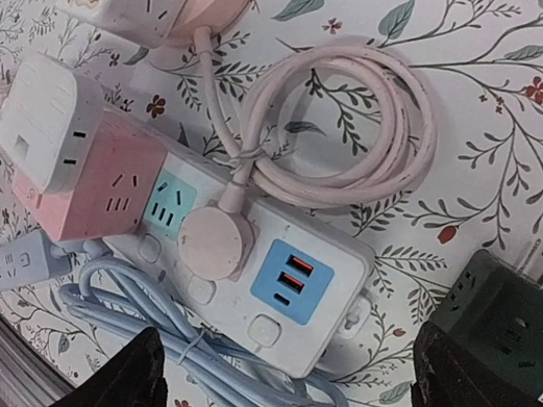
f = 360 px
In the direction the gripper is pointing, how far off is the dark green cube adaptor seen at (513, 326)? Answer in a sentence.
Along the gripper's pointing direction, the dark green cube adaptor seen at (513, 326) lies ahead of the fingertips by 8 millimetres.
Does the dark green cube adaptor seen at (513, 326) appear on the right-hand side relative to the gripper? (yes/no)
yes
